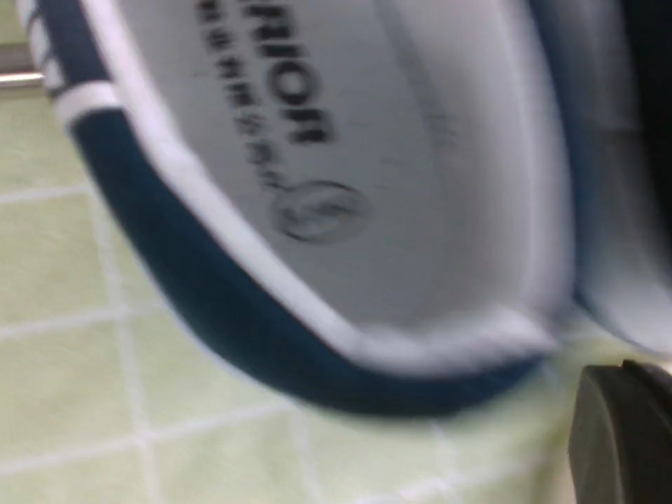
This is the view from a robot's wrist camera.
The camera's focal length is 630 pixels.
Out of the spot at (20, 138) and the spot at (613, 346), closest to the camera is the spot at (20, 138).
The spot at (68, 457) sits 7.9 inches from the camera.
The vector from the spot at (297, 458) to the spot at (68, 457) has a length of 2.8 inches.
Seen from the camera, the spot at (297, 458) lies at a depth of 8.4 inches.
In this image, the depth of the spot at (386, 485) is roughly 8.6 inches.
